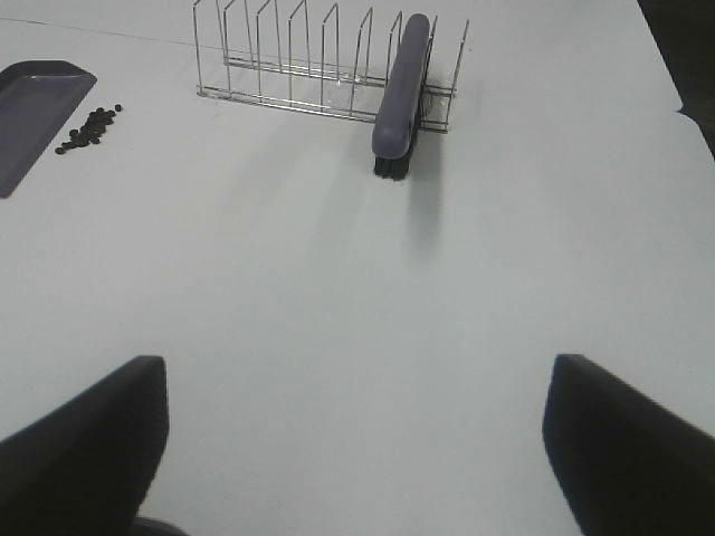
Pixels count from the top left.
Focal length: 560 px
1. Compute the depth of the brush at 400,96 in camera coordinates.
approx. 19.0 inches
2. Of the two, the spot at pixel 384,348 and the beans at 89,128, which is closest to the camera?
the spot at pixel 384,348
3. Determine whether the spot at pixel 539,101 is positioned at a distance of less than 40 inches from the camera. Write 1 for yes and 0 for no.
1
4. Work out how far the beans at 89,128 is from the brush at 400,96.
approx. 13.3 inches
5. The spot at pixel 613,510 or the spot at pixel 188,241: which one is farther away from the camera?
the spot at pixel 188,241
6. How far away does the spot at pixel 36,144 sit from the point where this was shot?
approx. 22.4 inches
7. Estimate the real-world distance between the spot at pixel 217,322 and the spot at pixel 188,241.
approx. 3.7 inches
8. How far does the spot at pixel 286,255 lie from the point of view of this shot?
approx. 19.2 inches
